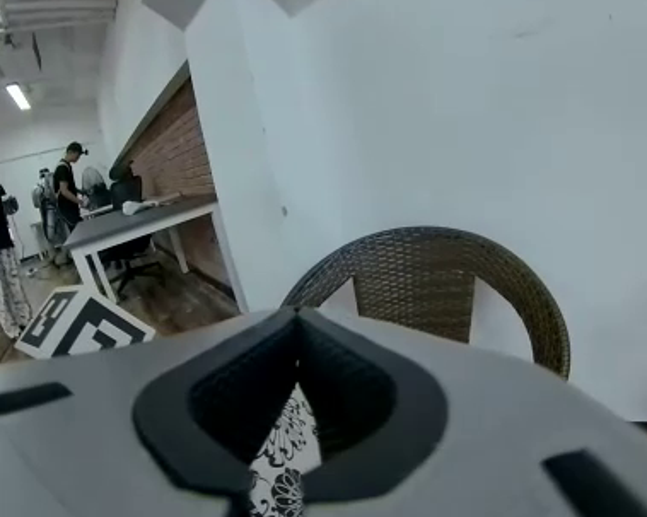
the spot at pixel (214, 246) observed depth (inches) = 64.2
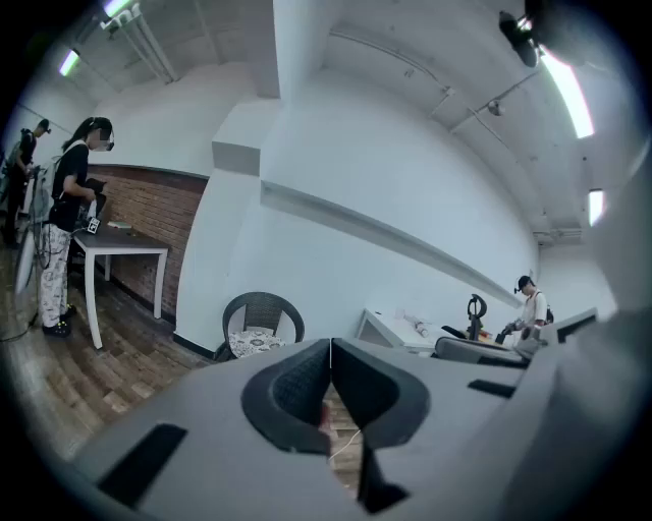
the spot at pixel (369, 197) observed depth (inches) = 44.8
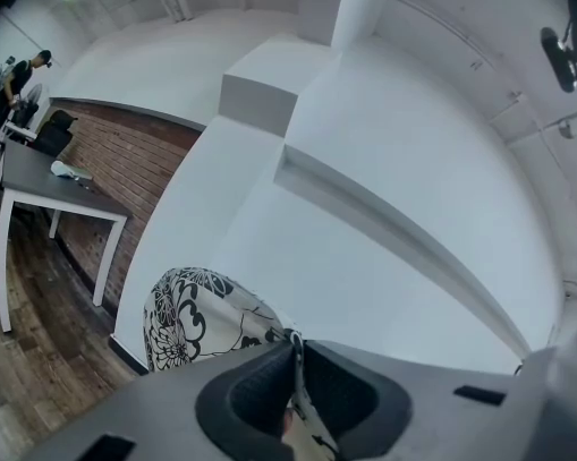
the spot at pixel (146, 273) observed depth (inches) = 27.0
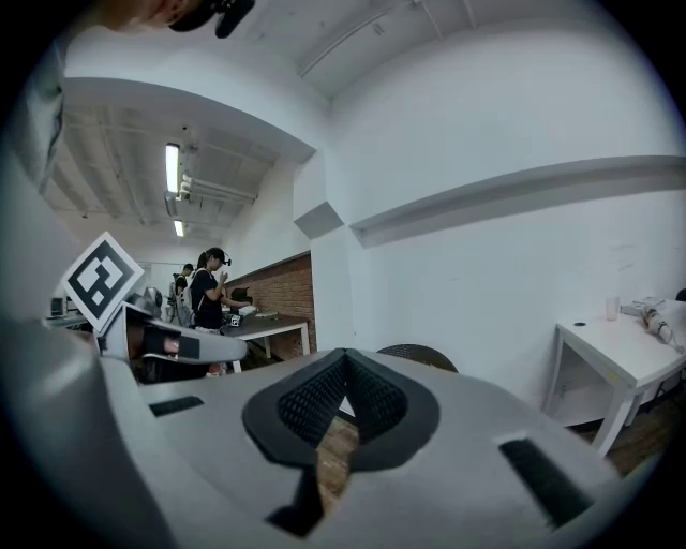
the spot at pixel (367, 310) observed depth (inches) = 44.0
